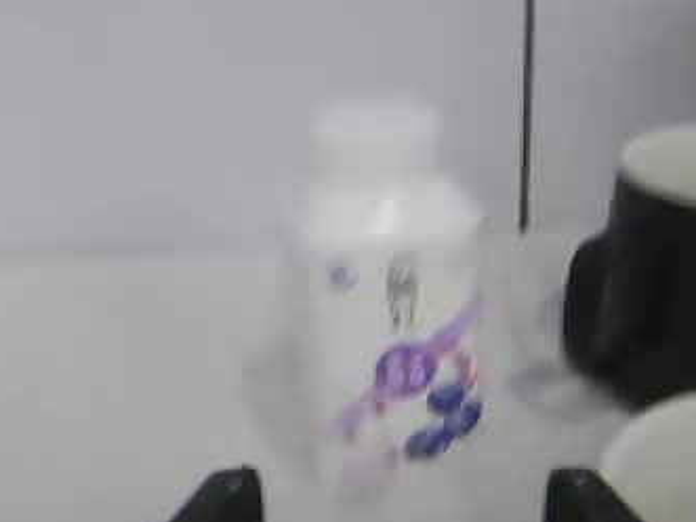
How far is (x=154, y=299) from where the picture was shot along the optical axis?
0.456 meters

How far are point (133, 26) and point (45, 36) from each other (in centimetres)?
3.8

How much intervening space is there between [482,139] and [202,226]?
0.139 m

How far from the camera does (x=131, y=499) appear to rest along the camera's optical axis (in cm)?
33.2

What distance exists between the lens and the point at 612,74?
48.1 cm

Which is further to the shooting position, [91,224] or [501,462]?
[91,224]

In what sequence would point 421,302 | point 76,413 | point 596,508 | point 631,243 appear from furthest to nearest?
1. point 76,413
2. point 631,243
3. point 421,302
4. point 596,508

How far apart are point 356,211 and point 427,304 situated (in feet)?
0.115

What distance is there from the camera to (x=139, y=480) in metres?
0.341

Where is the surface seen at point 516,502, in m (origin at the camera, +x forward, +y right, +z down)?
(0.323, 0.053, 0.076)

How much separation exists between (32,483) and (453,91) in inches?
9.95

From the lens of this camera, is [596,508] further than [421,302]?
No

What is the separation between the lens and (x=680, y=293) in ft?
1.096

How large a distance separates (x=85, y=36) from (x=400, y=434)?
0.240 m

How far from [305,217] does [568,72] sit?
8.94 inches

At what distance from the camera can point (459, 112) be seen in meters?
0.482

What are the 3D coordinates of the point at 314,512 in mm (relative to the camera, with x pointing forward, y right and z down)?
(322, -10, 78)

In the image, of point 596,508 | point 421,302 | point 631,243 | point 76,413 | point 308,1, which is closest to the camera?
point 596,508

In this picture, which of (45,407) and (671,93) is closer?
(45,407)

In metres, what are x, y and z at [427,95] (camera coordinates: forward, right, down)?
(0.477, 0.037, -0.076)

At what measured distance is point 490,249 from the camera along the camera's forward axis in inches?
19.44

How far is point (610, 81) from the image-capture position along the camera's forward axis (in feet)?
1.582

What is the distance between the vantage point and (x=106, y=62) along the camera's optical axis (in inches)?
18.01
